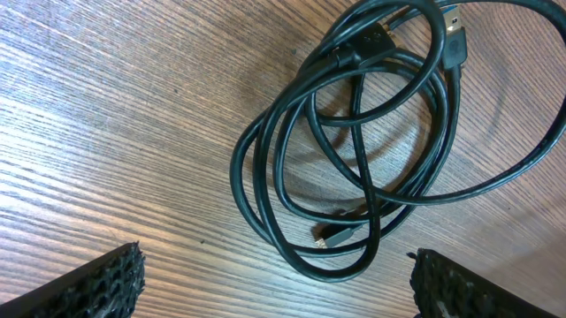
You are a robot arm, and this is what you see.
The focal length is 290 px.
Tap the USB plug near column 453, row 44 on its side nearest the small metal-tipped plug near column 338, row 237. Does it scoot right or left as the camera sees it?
Right
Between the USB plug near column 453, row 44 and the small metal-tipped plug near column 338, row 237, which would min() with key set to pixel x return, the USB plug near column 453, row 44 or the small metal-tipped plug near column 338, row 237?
The small metal-tipped plug
